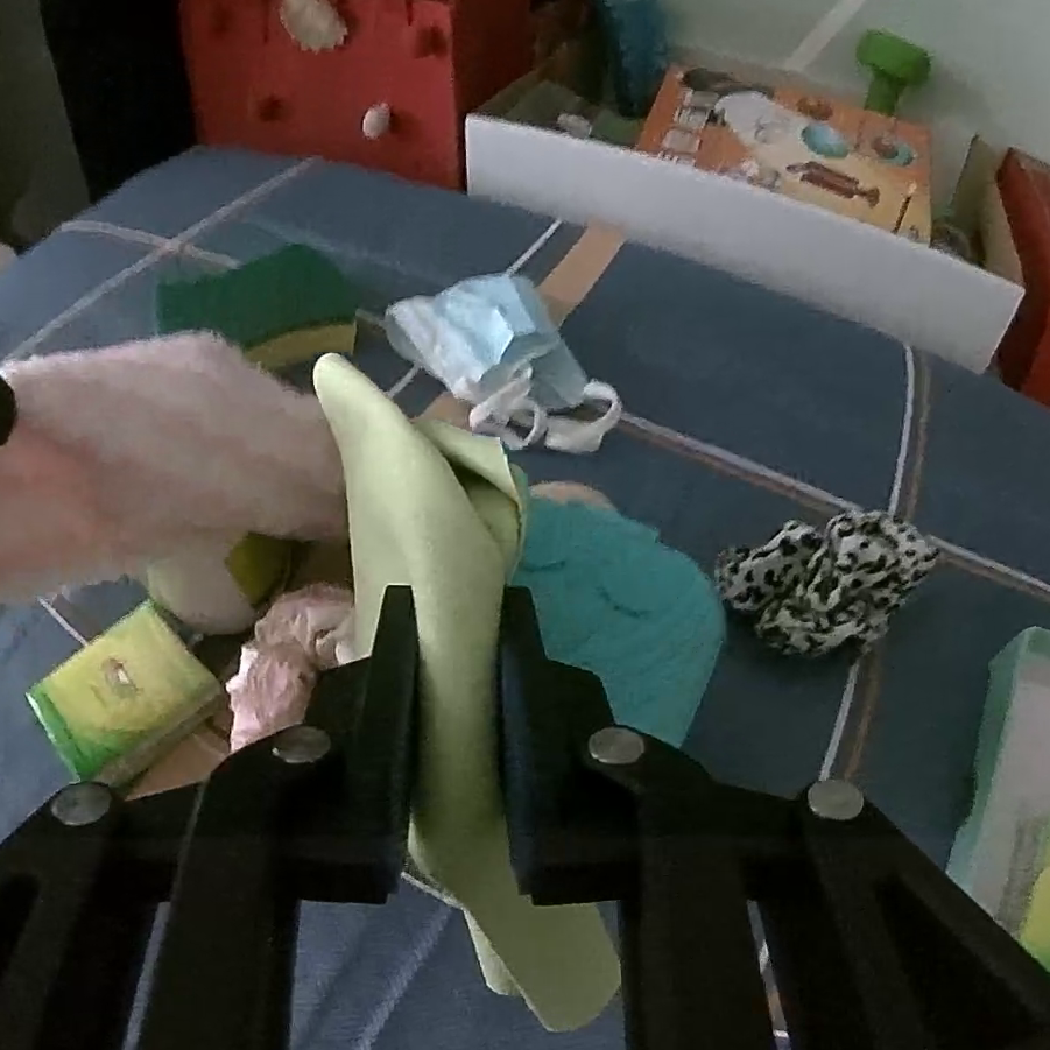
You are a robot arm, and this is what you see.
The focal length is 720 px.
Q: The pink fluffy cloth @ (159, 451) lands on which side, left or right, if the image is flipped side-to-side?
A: Right
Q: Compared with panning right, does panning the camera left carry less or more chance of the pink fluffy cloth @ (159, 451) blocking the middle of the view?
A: More
